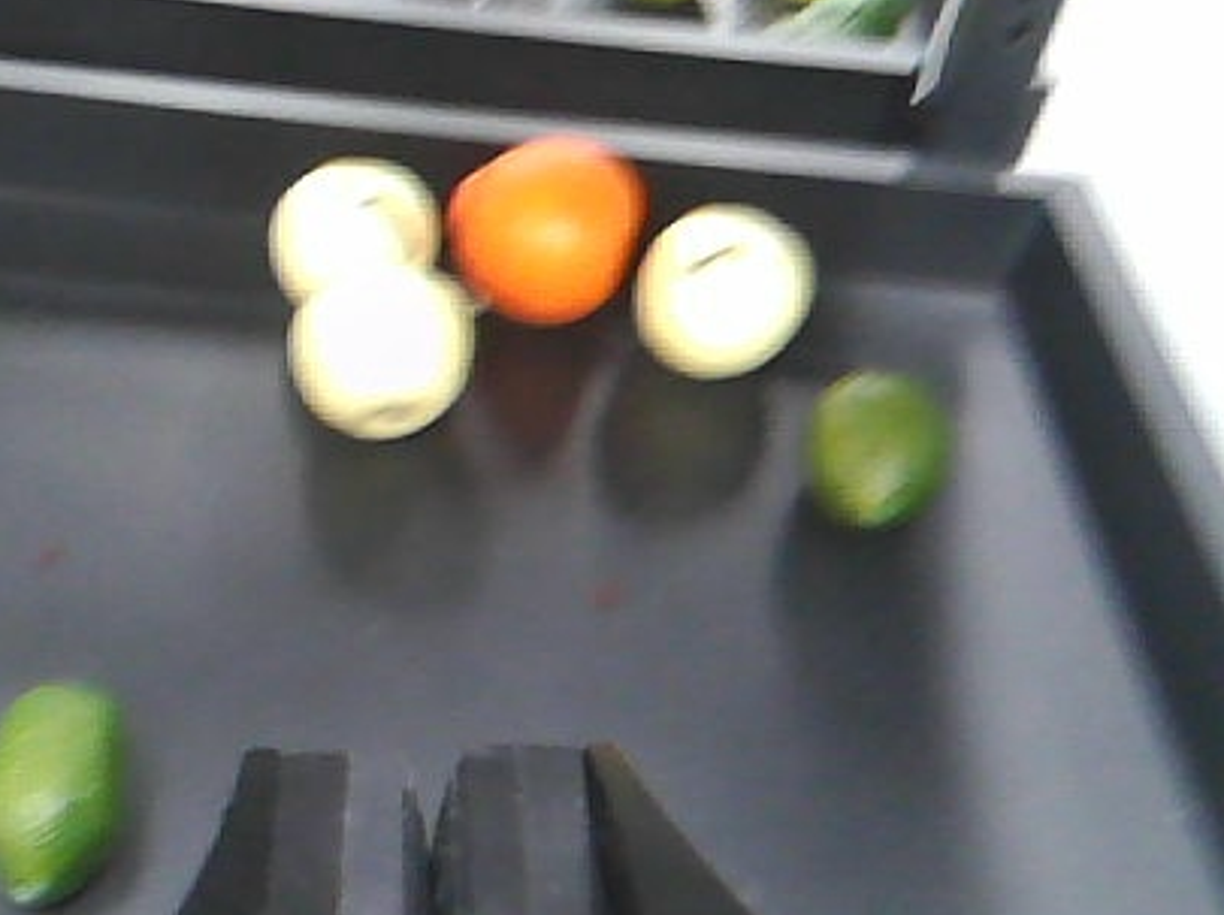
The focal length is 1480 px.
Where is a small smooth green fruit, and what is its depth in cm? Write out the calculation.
Pixel: (46, 795)
Opposite edges: (40, 905), (51, 685)
Apparent size = √((51 − 40)² + (905 − 685)²) = 220 px
True size ≈ 7.8 cm
Depth = focal length × true size / apparent size = 1480 × 7.8 / 220 = 52.5 cm
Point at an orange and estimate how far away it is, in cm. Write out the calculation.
Pixel: (542, 221)
Opposite edges: (448, 231), (639, 231)
Apparent size = 639 − 448 = 191 px
True size ≈ 9.6 cm
Depth = focal length × true size / apparent size = 1480 × 9.6 / 191 = 74.4 cm
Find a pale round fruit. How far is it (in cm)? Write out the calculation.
Pixel: (723, 288)
Opposite edges: (636, 292), (814, 292)
Apparent size = 814 − 636 = 178 px
True size ≈ 8.8 cm
Depth = focal length × true size / apparent size = 1480 × 8.8 / 178 = 73.2 cm
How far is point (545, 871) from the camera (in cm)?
10.5
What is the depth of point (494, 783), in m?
0.115
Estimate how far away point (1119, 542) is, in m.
0.683
